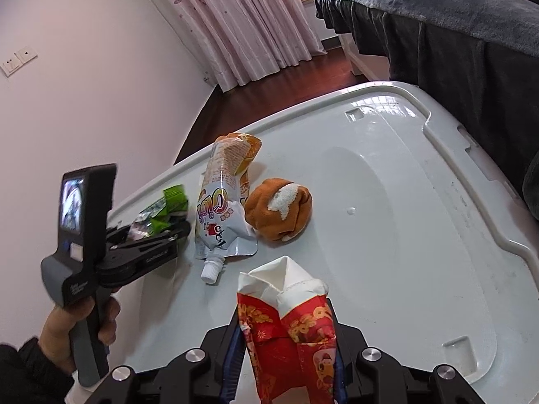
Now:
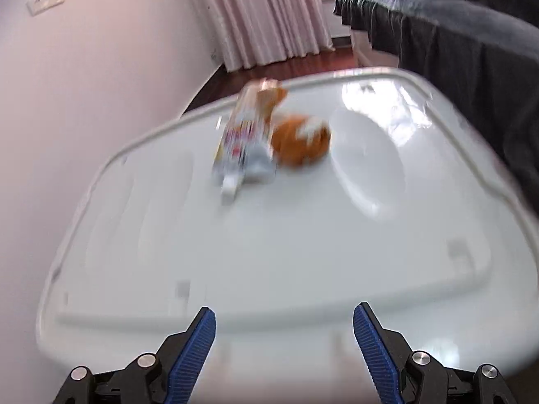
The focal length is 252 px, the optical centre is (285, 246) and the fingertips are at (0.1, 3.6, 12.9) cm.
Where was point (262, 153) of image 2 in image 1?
[239, 227]
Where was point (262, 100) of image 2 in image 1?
[233, 159]
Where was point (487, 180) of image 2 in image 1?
[500, 231]
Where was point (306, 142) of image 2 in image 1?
[281, 215]
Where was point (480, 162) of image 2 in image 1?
[492, 205]
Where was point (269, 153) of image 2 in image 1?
[246, 227]
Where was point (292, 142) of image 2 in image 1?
[266, 216]
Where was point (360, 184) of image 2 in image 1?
[345, 262]
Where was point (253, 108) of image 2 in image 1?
[222, 174]
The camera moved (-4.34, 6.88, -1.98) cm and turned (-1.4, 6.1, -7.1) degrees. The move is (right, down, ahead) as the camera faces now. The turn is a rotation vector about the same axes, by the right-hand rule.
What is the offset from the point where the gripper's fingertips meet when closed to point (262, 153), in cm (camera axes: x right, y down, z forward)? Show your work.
In image 1: (239, 227)
Lens distortion: too large to triangulate
Depth by eye ≈ 26.0 cm
Right of the camera ≈ -2.5 cm
Down from the camera ≈ -10.2 cm
Offset = (right, down, depth) - fingertips = (-2.5, -10.2, 26.0) - (0.1, 3.6, 12.9) = (-2.6, -13.8, 13.1) cm
Between the fingers? no
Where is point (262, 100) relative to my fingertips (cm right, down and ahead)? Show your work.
In image 1: (233, 159)
Lens distortion: large, but it mostly cancels out here
With the camera's turn undone = (233, 159) rotated by (1.4, -6.1, 7.1) degrees = (216, 142)
Parallax in x = 216 - 262 = -46 px
Pixels from centre = 216 - 285 = -69 px
Depth = (focal length * move right - pixels from centre * move ahead) / parallax = (252 * (-4.34) - (-69) * (-1.98)) / (-46) = (-1093.68 - 136.62) / (-46) = -1230.3 / (-46) = 26.7 cm
Right of the camera ≈ -2.7 cm
Down from the camera ≈ -17.7 cm
Offset = (right, down, depth) - fingertips = (-2.7, -17.7, 26.7) - (0.1, 3.6, 12.9) = (-2.8, -21.3, 13.8) cm
Between the fingers? no
